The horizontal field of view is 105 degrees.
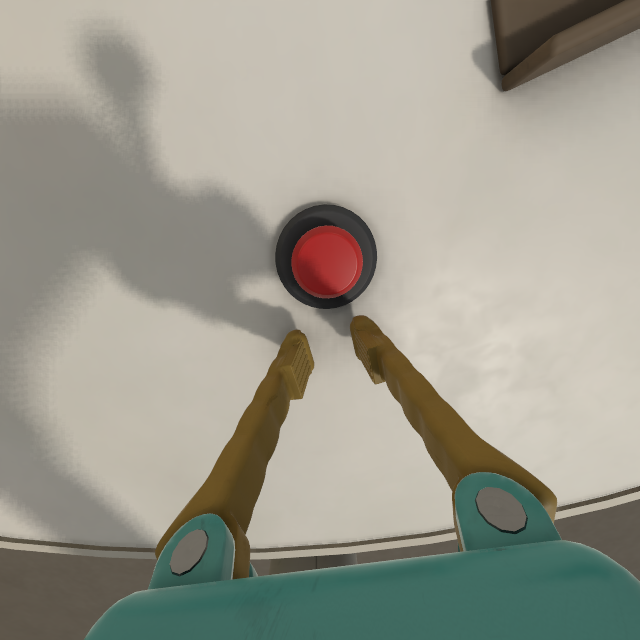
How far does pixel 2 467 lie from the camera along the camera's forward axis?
0.790ft

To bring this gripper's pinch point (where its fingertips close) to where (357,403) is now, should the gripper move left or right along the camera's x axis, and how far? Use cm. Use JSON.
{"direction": "right", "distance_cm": 2.5}

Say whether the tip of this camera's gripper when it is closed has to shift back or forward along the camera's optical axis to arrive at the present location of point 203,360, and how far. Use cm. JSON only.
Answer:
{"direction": "forward", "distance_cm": 2.6}

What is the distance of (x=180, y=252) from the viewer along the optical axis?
0.17 metres

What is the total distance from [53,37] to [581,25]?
0.26 m

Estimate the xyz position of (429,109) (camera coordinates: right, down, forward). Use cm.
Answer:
(6.5, -12.5, 14.6)

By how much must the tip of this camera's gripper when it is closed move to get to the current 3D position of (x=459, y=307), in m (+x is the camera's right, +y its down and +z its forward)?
(0.099, -0.027, 0.013)

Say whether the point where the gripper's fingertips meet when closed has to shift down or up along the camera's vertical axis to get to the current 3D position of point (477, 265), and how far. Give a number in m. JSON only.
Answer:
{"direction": "up", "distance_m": 0.057}

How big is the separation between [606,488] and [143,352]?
1.556ft

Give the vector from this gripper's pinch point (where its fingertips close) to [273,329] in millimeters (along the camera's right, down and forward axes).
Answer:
(-45, -10, 17)

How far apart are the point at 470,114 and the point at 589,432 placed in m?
0.29

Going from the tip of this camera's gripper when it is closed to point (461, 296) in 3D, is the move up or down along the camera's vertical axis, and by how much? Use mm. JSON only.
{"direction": "up", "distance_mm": 35}

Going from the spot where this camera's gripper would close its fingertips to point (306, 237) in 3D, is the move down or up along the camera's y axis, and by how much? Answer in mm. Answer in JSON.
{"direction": "up", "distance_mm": 65}

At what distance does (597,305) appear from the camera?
18.9 cm

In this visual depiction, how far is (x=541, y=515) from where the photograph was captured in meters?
0.05

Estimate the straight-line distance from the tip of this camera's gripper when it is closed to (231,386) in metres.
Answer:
0.10

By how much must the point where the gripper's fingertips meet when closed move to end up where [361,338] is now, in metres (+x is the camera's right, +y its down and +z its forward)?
(0.017, -0.006, -0.030)

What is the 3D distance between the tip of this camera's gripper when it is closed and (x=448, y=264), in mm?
102

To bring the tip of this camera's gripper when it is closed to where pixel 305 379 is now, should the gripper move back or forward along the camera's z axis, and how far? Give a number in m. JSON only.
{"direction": "back", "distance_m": 0.018}

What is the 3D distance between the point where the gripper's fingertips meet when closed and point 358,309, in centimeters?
3.5
